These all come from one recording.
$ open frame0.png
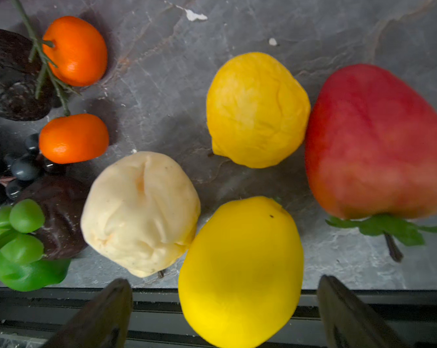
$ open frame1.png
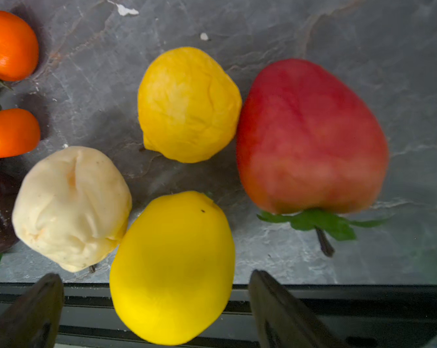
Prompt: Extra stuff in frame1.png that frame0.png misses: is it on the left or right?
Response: right

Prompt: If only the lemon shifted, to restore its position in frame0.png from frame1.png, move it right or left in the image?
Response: right

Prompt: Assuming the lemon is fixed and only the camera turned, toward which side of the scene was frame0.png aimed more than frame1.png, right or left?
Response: left

